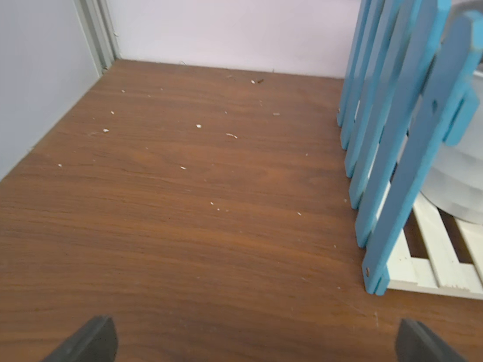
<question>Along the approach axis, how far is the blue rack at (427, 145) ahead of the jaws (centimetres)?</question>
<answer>7.5 cm.</answer>
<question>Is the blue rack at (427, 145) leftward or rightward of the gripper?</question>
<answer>Right.</answer>
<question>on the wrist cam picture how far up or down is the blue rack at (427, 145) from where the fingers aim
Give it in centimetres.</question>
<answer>1.9 cm up.</answer>
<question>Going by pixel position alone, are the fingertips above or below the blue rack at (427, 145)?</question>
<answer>Below.</answer>
